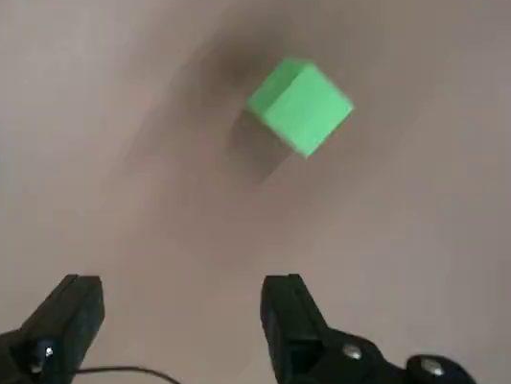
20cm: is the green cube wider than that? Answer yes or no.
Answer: no
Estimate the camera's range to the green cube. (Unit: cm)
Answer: Looks like 31.8cm.
